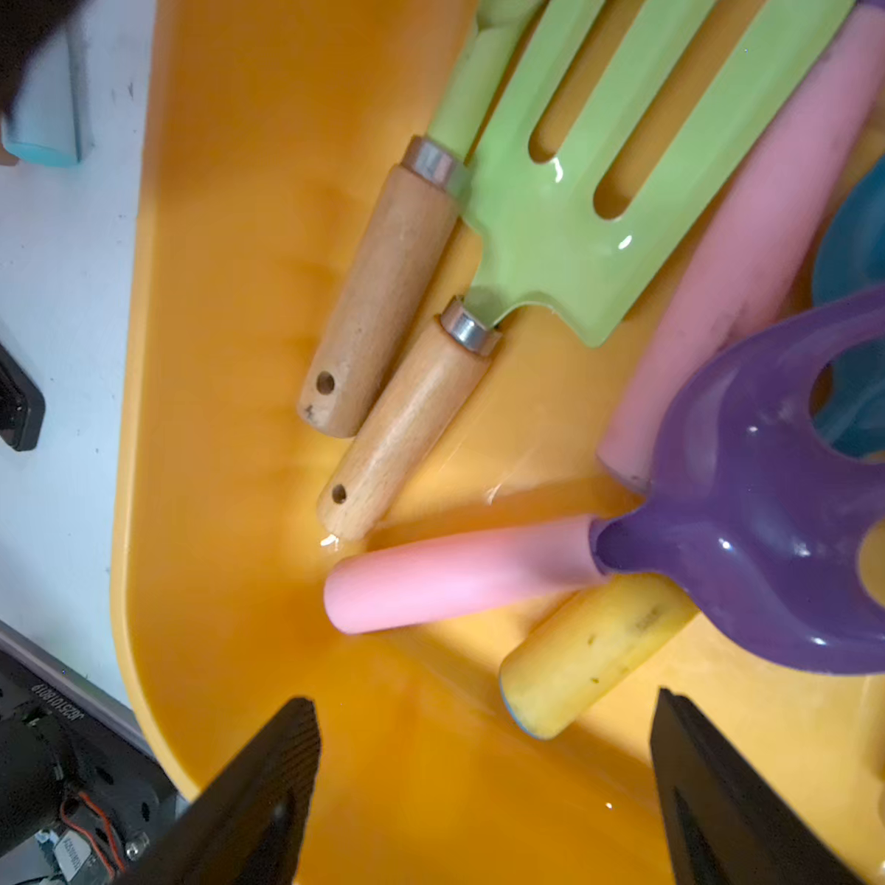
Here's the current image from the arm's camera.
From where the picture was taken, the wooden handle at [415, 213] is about 0.144 meters away.
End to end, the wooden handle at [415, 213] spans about 0.080 meters.
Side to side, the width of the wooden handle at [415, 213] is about 0.023 meters.
